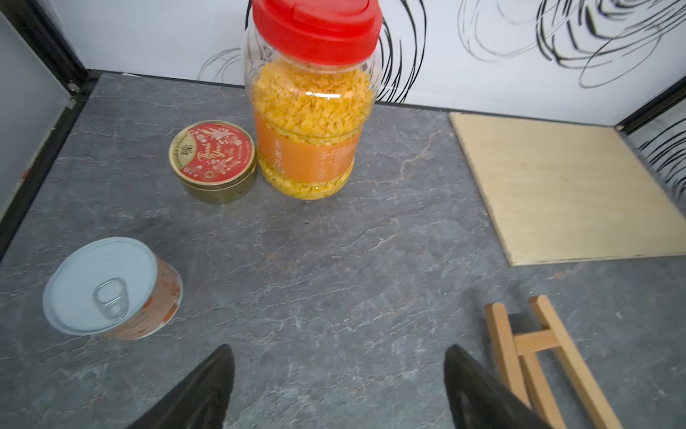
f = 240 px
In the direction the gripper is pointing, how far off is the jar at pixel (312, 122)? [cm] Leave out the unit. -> 18.0
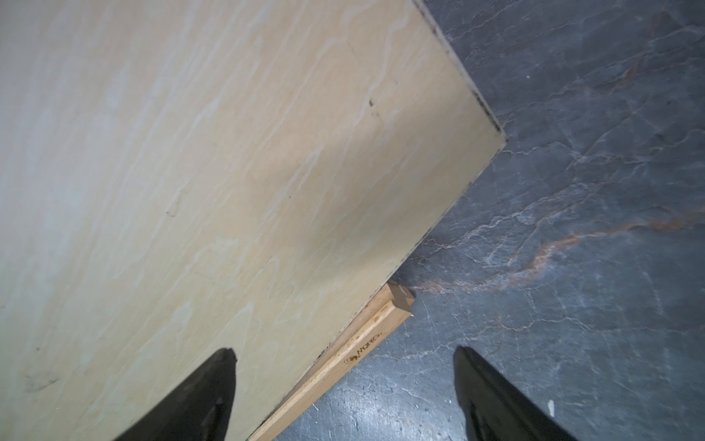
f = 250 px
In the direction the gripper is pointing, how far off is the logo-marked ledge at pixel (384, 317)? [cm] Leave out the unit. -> 5.8
